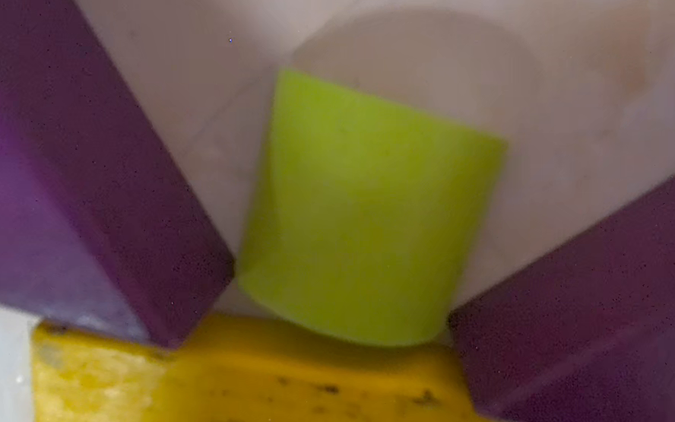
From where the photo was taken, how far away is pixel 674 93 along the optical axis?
0.259ft

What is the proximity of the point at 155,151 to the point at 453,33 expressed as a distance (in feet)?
0.156

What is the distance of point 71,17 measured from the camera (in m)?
0.076

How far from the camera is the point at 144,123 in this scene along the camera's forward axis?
8.0cm

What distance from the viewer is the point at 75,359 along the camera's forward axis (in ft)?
0.241

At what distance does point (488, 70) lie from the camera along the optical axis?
0.080 metres

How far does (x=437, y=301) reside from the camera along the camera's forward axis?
7.3 centimetres

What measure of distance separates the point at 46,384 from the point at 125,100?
0.040 meters

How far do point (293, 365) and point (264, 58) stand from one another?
0.142 feet

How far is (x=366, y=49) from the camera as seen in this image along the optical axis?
80mm

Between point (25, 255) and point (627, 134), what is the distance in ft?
0.280

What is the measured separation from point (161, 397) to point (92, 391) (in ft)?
0.033

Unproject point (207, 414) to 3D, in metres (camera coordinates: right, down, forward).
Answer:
(-0.019, 0.028, 0.074)

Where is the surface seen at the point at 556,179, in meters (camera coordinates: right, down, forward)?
(0.036, -0.004, 0.082)

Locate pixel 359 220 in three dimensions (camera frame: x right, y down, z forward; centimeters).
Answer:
(0.3, 0.1, 6.6)

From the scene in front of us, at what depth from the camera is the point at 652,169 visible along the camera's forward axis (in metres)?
0.081

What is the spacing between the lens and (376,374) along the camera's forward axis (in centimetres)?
7.3

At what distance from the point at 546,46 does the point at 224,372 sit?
0.066 meters
